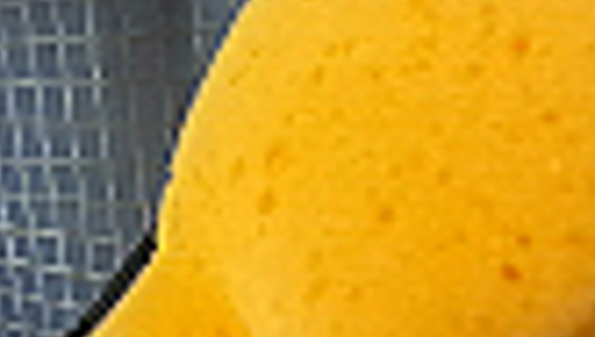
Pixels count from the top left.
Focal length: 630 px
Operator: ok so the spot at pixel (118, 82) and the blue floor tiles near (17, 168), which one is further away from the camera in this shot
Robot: the blue floor tiles near (17, 168)
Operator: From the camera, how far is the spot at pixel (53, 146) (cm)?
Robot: 81.5 centimeters
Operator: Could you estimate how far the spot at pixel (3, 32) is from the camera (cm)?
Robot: 81.1 centimeters
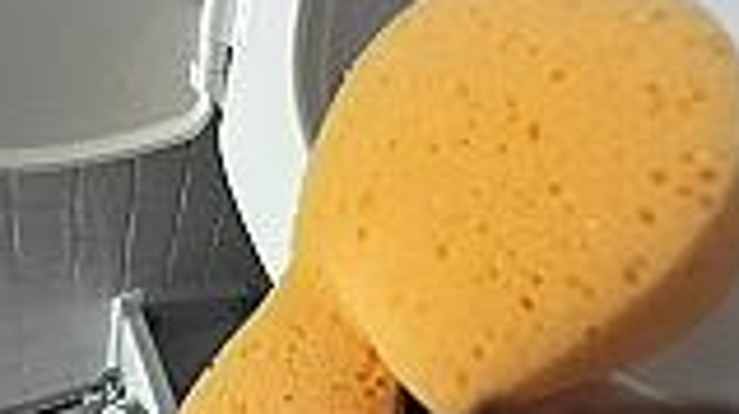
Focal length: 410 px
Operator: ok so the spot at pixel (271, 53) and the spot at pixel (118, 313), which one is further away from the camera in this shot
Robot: the spot at pixel (118, 313)
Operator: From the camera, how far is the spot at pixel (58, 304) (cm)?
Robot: 72.3 centimeters
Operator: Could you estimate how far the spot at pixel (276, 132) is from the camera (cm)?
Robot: 27.1 centimeters
